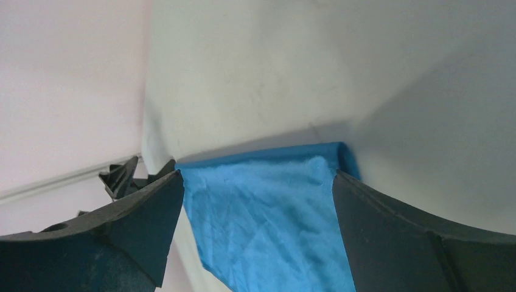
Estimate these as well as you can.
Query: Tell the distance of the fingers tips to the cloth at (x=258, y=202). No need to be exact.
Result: About 0.14 m.
